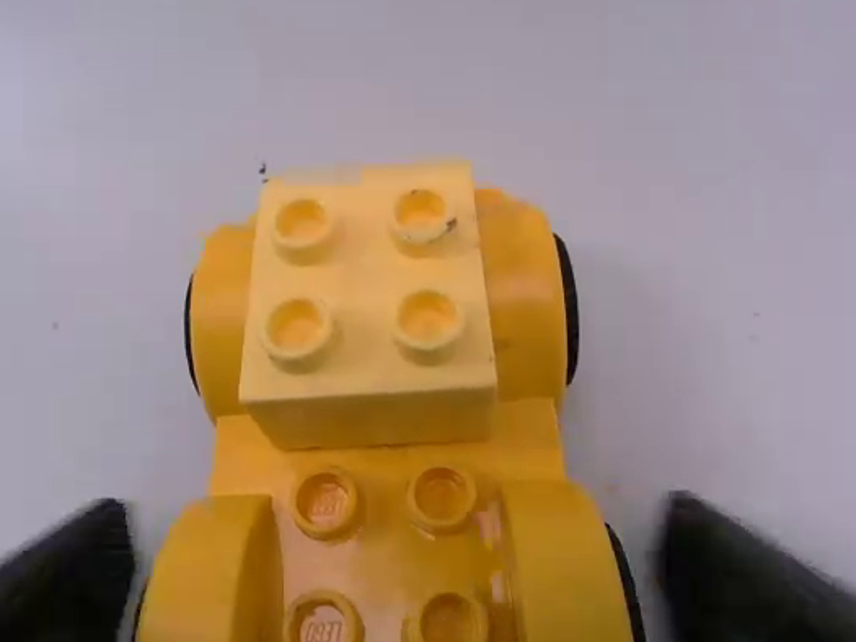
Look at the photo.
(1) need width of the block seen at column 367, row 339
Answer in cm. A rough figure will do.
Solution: 3
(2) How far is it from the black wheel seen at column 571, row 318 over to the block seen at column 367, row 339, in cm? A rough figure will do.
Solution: 4
